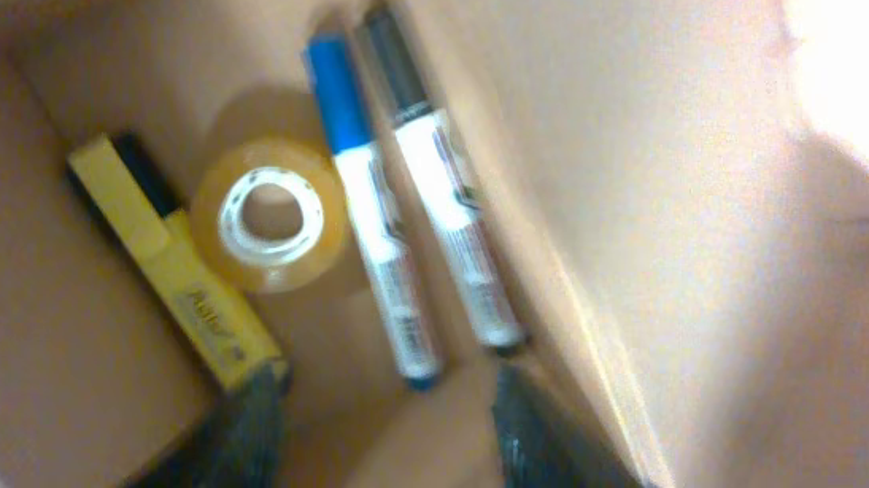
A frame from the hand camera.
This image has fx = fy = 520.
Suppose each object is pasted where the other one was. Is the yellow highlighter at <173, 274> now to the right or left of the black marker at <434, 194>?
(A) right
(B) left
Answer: (A) right
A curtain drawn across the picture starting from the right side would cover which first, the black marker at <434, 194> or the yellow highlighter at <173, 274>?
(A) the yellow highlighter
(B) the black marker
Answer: (B) the black marker
